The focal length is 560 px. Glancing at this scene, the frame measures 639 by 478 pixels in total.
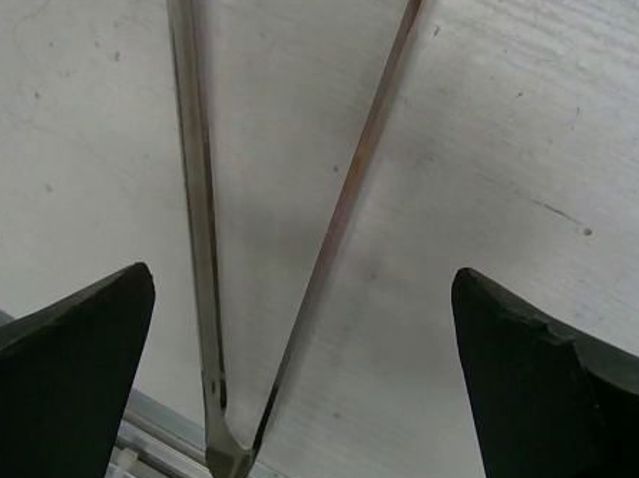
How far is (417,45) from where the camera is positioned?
187 millimetres

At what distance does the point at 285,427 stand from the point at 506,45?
0.572ft

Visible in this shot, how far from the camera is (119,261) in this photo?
240mm

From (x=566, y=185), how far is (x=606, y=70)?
39mm

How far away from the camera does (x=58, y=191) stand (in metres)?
0.238

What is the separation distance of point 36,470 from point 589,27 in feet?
0.613

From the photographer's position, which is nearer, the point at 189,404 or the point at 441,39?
the point at 441,39

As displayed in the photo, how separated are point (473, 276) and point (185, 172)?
0.128 metres

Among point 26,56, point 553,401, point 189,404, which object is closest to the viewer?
point 553,401

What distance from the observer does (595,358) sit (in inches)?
3.47

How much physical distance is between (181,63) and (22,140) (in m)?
0.082

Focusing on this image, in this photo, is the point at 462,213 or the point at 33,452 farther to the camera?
the point at 462,213

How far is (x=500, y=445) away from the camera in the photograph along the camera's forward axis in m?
0.112

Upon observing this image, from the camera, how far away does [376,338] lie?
221 millimetres

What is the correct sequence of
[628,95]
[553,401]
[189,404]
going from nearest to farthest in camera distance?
[553,401]
[628,95]
[189,404]

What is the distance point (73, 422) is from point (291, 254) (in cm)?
12.2

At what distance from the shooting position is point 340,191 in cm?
20.8

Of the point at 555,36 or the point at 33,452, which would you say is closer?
the point at 33,452

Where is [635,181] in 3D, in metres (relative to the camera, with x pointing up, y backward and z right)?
(0.019, -0.183, 0.104)

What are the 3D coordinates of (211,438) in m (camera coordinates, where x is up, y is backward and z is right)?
(-0.089, -0.254, -0.049)

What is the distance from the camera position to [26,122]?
23.3 centimetres

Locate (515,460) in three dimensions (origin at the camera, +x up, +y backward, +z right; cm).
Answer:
(-4.1, -10.5, 3.6)

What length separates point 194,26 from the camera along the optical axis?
0.669ft
